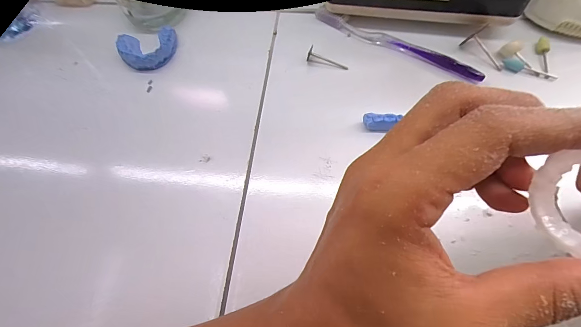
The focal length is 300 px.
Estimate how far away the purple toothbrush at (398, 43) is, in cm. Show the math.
Opposite edges: (315, 14), (484, 79)
Real size parallel to the image plane ≈ 19.2 cm
Apparent size = √((484 - 315)² + (79 - 14)²) = 181 px
Distance from the camera = focal length × real size / apparent size = 300 × 19.2 / 181 = 31.8 cm
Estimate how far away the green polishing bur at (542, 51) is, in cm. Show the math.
Opposite edges: (544, 36), (544, 71)
Real size parallel to the image plane ≈ 3.6 cm
Apparent size = 71 - 36 = 35 px
Distance from the camera = focal length × real size / apparent size = 300 × 3.6 / 35 = 30.9 cm
